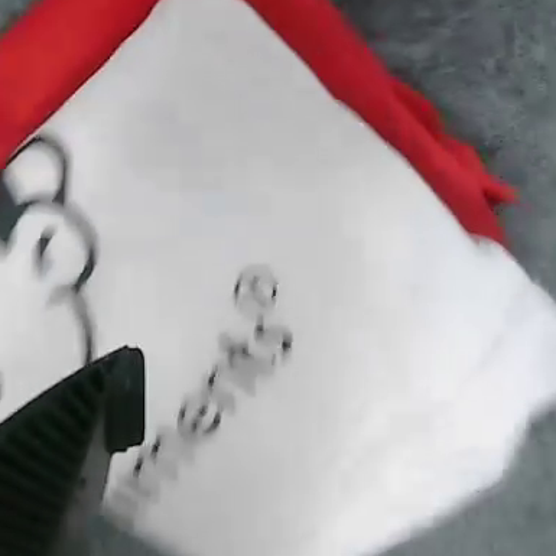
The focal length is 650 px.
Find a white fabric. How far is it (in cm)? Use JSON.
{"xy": [218, 171], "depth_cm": 17.6}
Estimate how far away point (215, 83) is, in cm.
17.2
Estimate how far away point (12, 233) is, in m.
0.175
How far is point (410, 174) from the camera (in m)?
0.179
